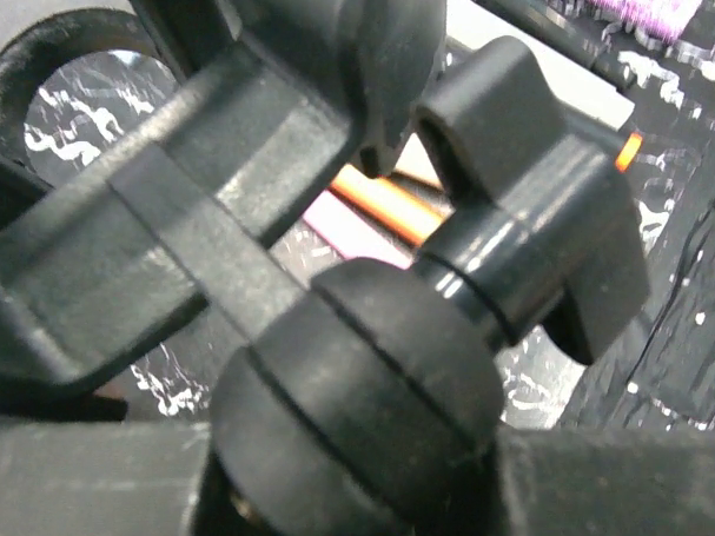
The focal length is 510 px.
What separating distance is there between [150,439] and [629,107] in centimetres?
47.1

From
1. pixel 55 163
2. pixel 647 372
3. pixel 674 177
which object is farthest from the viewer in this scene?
pixel 55 163

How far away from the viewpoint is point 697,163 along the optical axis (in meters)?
0.419

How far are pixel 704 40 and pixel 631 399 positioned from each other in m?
0.331

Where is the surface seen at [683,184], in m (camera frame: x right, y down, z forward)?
(0.276, -0.071, 0.417)

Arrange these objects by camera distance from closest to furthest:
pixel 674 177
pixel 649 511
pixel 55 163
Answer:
pixel 649 511, pixel 674 177, pixel 55 163

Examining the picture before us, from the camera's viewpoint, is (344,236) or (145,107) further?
(145,107)

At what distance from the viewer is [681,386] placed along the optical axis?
1.239 ft

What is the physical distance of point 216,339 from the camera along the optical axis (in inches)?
17.73

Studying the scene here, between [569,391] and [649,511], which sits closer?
[649,511]

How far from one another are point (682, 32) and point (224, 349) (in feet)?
1.650

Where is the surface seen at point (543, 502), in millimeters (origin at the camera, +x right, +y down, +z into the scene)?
(11, 14, 30)

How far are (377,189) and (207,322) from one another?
7.50 inches

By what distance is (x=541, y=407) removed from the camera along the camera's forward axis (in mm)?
390

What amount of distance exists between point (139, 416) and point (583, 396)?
371mm

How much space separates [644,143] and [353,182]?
25.5 cm

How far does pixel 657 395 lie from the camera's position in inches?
14.95

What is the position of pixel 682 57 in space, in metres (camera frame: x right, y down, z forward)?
(0.294, -0.191, 0.446)

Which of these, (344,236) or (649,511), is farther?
(344,236)

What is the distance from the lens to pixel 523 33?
0.448 m

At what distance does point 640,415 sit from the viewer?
0.379m

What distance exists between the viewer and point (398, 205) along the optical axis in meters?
0.423

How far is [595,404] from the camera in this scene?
38.6 centimetres
